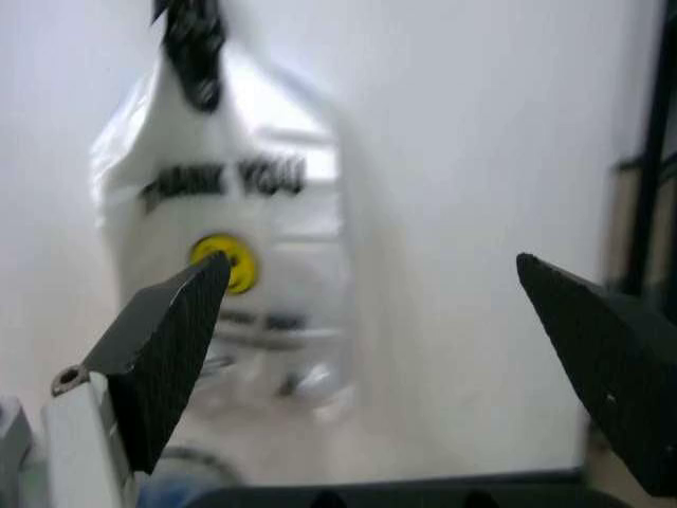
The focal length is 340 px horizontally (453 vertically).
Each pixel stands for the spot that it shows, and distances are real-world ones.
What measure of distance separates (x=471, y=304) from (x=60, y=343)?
61.6 cm

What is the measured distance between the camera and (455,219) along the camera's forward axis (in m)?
0.45

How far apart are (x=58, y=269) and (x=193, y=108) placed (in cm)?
28.3

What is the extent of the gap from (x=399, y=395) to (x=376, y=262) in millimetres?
158

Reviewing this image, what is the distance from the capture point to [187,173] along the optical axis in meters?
0.45

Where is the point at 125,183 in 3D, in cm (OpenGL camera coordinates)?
(-23.7, 6.2, -38.6)

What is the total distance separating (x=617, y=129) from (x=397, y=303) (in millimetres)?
312

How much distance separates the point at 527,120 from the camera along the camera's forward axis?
16.47 inches

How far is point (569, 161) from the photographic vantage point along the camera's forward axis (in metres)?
0.43

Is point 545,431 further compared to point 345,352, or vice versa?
point 545,431

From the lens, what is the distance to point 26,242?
0.49 meters

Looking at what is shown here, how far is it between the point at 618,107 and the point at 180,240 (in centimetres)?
57.1

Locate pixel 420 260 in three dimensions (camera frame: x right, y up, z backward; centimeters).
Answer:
(11.5, -0.4, -46.4)

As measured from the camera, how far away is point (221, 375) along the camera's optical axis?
49.9cm

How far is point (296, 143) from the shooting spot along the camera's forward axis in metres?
0.40

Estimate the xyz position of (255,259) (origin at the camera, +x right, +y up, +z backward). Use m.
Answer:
(-0.100, -0.003, -0.435)

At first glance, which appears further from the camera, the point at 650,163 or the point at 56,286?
the point at 56,286

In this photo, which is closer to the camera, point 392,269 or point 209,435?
point 392,269

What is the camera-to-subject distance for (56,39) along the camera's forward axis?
431 millimetres

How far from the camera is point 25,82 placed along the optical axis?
445mm

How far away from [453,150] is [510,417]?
30.9 cm
